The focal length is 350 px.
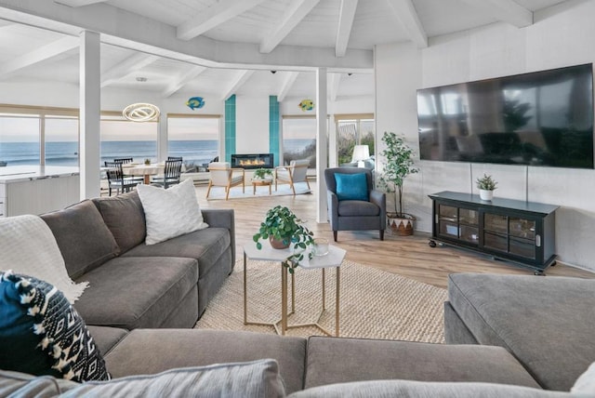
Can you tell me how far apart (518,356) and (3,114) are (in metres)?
8.75

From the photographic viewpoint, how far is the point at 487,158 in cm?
409

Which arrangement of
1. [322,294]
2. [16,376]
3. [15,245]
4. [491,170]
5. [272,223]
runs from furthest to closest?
[491,170] → [322,294] → [272,223] → [15,245] → [16,376]

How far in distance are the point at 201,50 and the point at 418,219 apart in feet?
12.8

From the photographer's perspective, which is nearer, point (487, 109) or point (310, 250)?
point (310, 250)

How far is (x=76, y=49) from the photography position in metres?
5.60

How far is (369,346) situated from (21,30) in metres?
6.00

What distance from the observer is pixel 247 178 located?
1007 cm

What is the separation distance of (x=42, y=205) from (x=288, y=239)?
138 inches

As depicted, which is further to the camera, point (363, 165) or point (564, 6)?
point (363, 165)

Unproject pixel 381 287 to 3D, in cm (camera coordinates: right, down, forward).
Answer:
(74, 78, 310)

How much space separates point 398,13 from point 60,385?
439 cm

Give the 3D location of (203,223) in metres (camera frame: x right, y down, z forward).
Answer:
(-0.87, 0.23, 3.25)

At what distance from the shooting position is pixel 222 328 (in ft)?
7.88

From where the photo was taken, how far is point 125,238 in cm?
260

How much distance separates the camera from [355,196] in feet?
16.4

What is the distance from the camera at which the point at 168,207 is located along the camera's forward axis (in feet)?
9.63

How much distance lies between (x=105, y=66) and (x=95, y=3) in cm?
372

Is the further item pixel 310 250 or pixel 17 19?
pixel 17 19

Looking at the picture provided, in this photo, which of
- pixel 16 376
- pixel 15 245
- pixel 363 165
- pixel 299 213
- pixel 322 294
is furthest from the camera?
pixel 363 165

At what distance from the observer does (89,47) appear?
11.8 ft

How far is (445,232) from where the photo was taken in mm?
4258

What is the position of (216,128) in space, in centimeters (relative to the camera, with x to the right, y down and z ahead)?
(-243, -210, 1055)
